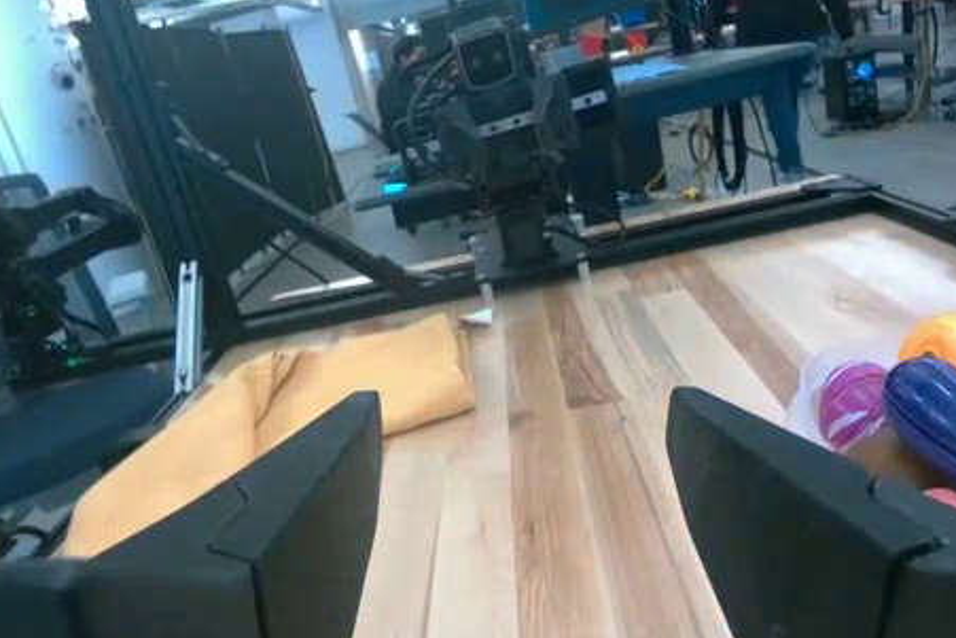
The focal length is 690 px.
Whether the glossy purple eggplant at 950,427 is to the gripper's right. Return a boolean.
True
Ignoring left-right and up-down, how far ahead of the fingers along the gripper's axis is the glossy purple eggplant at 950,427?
13.3 cm
